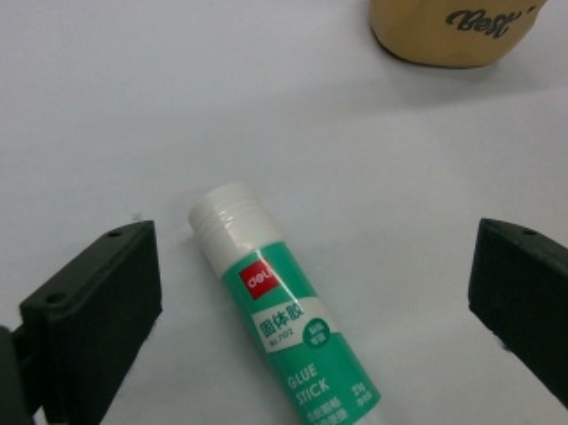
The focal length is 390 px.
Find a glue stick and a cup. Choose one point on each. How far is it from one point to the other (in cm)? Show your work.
Glue stick: at (328, 386), depth ≈ 10.9 cm
Cup: at (453, 32), depth ≈ 18.2 cm
Difference across the image ≈ 15.0 cm
Depth difference = 18.2 - 10.9 = 7.3 cm
Total distance = √(difference across the image² + depth difference²) = √(15.0² + 7.3²) = 16.7 cm
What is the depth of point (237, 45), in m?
0.197
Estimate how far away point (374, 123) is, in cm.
18.6
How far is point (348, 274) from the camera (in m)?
0.150
